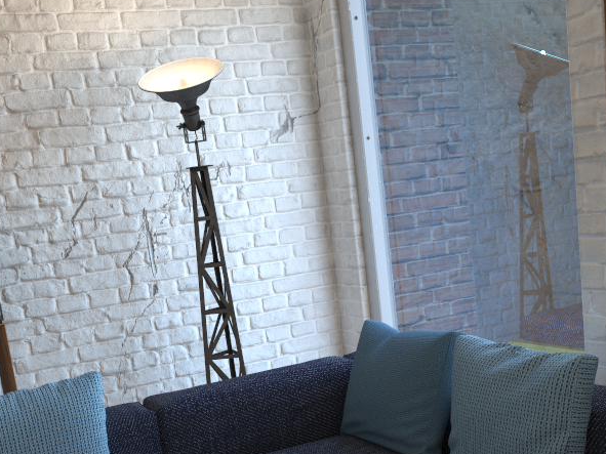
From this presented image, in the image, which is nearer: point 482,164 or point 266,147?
point 482,164

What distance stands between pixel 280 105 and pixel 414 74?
73 cm

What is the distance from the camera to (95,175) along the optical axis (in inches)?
150

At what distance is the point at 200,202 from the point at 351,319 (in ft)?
2.91

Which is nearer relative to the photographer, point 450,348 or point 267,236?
point 450,348

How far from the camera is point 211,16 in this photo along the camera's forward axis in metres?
4.05

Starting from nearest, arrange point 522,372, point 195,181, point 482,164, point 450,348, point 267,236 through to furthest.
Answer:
1. point 522,372
2. point 450,348
3. point 482,164
4. point 195,181
5. point 267,236

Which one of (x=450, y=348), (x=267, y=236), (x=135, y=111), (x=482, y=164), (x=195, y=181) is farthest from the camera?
(x=267, y=236)

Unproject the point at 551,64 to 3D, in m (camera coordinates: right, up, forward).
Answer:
(0.80, 0.52, 3.03)

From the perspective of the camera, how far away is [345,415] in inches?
119

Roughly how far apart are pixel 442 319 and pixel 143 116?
1.52m

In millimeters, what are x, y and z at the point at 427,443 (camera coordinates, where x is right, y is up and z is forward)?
(377, -651, 2645)

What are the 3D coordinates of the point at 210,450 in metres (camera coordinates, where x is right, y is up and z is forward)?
(-0.31, -0.74, 2.91)

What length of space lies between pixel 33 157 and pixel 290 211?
1166mm

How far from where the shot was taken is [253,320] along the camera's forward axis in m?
4.10

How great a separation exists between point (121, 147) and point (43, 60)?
442 mm

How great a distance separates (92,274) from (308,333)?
106 centimetres

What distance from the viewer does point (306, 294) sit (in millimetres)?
4226

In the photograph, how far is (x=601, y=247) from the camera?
2.52m

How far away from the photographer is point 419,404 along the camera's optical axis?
8.80 ft

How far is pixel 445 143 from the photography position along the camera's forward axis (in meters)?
3.58

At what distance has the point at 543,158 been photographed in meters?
3.09

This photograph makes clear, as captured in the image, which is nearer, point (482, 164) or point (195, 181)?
point (482, 164)
